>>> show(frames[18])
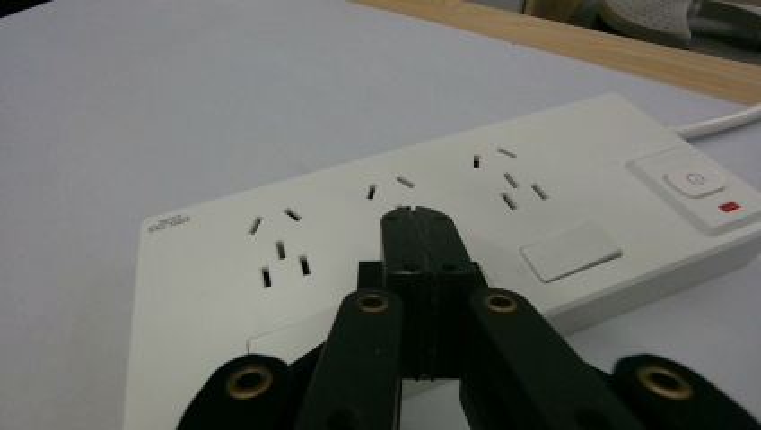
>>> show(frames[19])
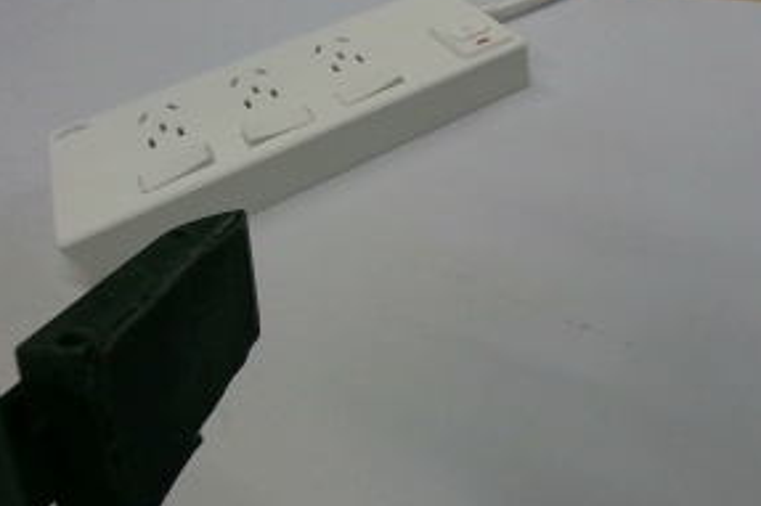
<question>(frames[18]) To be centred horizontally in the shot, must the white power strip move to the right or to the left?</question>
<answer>left</answer>
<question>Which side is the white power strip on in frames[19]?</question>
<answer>left</answer>
